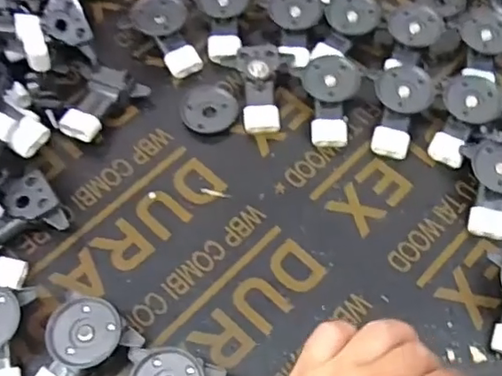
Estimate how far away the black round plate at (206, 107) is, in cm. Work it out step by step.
Endpoints: (180, 110), (240, 110)
Physical size ≈ 4.7 cm
Size in the image = 240 - 180 = 60 px
Focal length ≈ 570 px
Distance from the camera = focal length × physical size / size in the image = 570 × 4.7 / 60 = 44.6 cm
